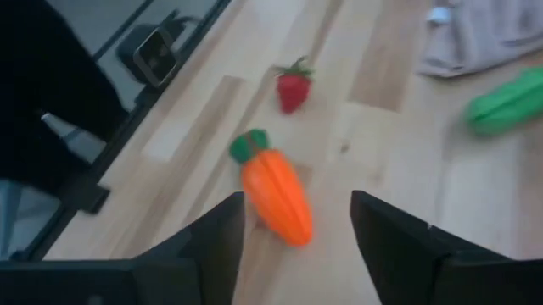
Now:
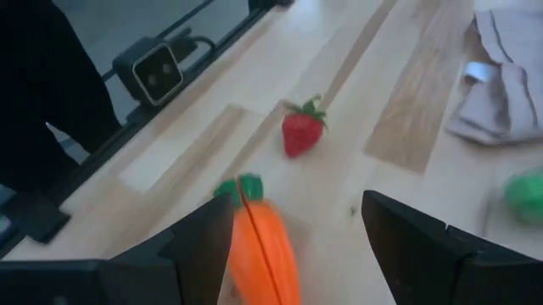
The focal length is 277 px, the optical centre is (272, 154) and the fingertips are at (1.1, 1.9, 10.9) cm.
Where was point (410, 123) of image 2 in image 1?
[385, 69]
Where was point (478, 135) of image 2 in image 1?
[440, 71]
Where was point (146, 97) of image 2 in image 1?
[148, 81]
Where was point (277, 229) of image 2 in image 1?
[287, 168]
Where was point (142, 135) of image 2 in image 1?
[152, 114]
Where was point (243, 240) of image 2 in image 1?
[261, 179]
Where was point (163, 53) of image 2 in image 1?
[157, 37]
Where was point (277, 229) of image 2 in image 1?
[286, 168]
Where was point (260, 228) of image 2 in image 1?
[273, 168]
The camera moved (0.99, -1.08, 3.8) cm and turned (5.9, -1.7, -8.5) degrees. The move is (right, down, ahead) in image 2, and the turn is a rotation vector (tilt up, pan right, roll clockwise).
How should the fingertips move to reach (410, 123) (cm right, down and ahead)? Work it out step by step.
Same point in image 1: (385, 69)
Lens distortion: small
Without the rotation = (385, 69) rotated by (-5.9, 1.7, 8.5) degrees = (401, 116)
Disparity in x = 401 - 410 = -9 px, too small to triangulate
Depth ≈ 22.9 cm
Right of the camera = (x - centre x) * depth / focal length = (410 - 272) * 22.9 / 277 = 11.4 cm
Down from the camera = (y - centre y) * depth / focal length = (123 - 154) * 22.9 / 277 = -2.6 cm
Offset = (right, down, depth) - fingertips = (11.4, -2.6, 22.9) - (1.1, 1.9, 10.9) = (10.3, -4.5, 12.0) cm
Between the fingers? no
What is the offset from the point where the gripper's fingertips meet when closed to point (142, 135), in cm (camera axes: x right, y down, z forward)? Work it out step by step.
Same point in image 1: (152, 114)
Lens distortion: small
Without the rotation = (152, 114) rotated by (-5.9, 1.7, 8.5) degrees = (168, 127)
Disparity in x = 168 - 142 = 26 px
Pixels from centre = 168 - 272 = -104 px
Depth = (focal length * move right - pixels from centre * move ahead) / disparity = (277 * 0.99 - (-104) * 3.8) / 26 = (274.23 - (-395.2)) / 26 = 669.43 / 26 = 25.7 cm
Right of the camera = (x - centre x) * depth / focal length = (142 - 272) * 25.7 / 277 = -12.1 cm
Down from the camera = (y - centre y) * depth / focal length = (135 - 154) * 25.7 / 277 = -1.8 cm
Offset = (right, down, depth) - fingertips = (-12.1, -1.8, 25.7) - (1.1, 1.9, 10.9) = (-13.2, -3.7, 14.8) cm
Between the fingers? no
